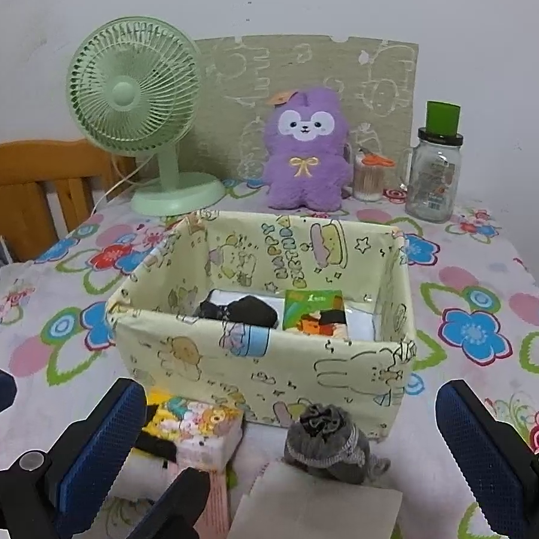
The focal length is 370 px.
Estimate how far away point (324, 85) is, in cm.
58.8
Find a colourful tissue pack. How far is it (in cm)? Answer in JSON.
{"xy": [197, 430], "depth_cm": 21.6}
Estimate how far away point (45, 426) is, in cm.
23.9
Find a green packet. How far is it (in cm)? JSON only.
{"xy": [314, 310], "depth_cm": 31.3}
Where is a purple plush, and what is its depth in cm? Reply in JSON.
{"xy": [306, 149], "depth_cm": 54.3}
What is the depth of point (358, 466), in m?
0.197
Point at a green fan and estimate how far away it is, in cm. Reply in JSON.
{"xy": [133, 109], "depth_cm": 43.3}
